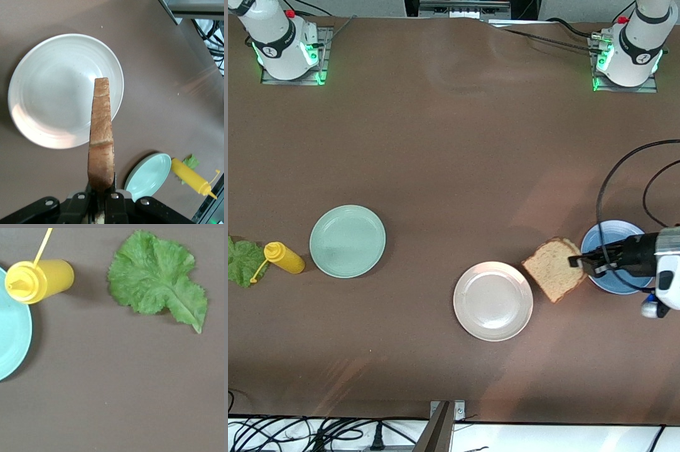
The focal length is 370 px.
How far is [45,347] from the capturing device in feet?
1.91

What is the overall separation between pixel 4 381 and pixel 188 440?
31.3 cm

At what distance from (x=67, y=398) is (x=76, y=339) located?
3.93 inches

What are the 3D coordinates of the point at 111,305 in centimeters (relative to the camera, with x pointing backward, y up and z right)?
(-55.4, 5.2, 0.0)

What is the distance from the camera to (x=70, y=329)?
0.57 metres

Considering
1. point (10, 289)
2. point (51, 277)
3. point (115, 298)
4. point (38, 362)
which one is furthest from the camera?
point (38, 362)

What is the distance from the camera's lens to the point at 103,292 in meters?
0.55

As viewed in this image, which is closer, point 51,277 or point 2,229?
point 51,277

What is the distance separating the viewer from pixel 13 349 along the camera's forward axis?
1.889ft

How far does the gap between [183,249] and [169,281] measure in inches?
1.94

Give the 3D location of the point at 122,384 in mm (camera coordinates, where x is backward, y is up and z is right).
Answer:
(-579, -71, 18)

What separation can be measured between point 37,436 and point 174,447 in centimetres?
22.8

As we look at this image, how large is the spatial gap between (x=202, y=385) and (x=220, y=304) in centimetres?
13.0

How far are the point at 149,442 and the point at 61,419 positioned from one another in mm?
148

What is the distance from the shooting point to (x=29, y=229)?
54.4 centimetres

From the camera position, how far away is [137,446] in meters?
0.60

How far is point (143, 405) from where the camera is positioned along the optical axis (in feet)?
1.91

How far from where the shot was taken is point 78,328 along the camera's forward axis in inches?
22.35

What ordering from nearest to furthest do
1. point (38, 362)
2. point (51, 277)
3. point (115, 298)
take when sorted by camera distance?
point (51, 277) → point (115, 298) → point (38, 362)

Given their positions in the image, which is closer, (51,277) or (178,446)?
(51,277)

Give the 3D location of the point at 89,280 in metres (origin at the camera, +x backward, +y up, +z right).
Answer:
(-0.549, 0.089, -0.033)

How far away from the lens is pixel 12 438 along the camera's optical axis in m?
0.62
